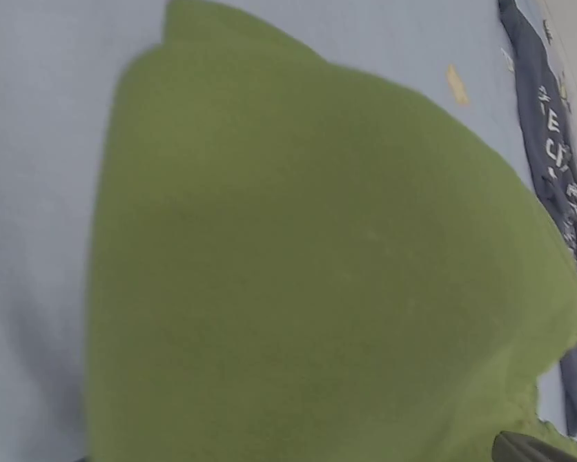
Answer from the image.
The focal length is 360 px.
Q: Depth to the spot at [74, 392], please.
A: 7.7 centimeters
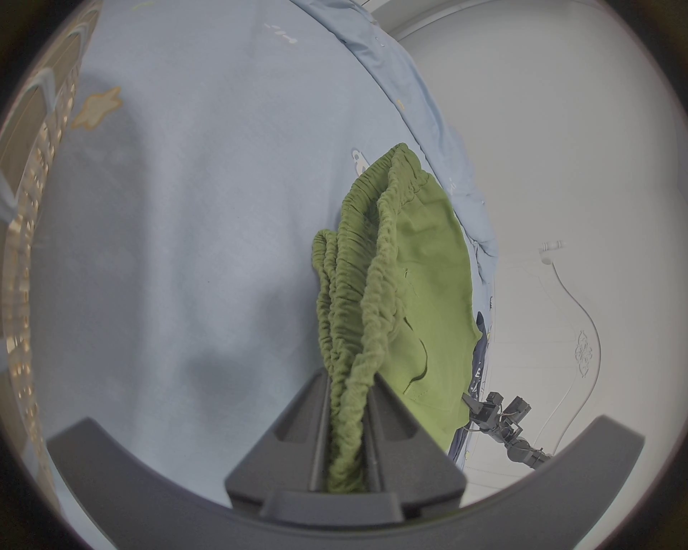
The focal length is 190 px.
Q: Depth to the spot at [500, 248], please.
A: 107.3 centimeters
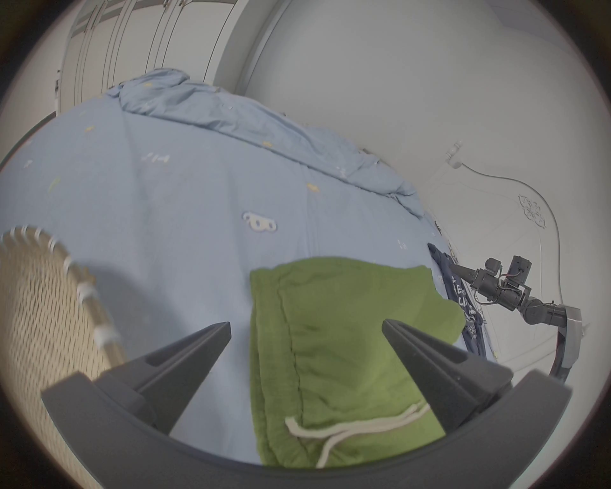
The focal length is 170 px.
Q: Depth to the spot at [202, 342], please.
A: 6.2 centimeters
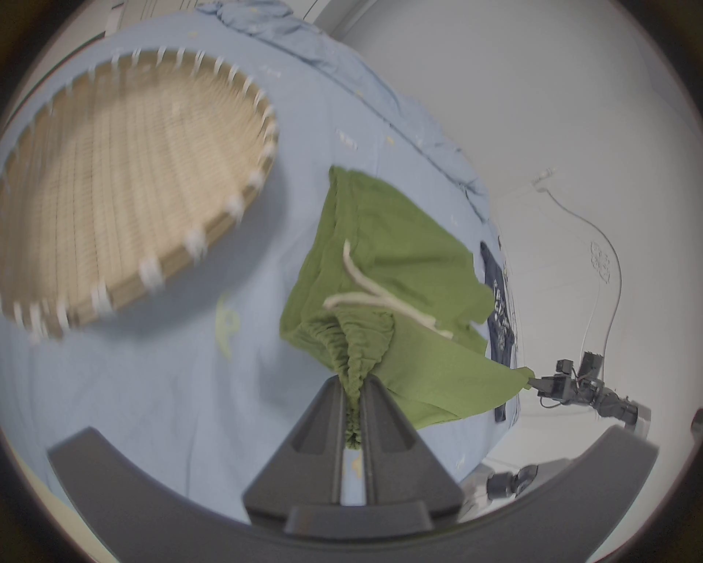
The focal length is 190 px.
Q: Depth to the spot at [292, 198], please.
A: 19.9 centimeters
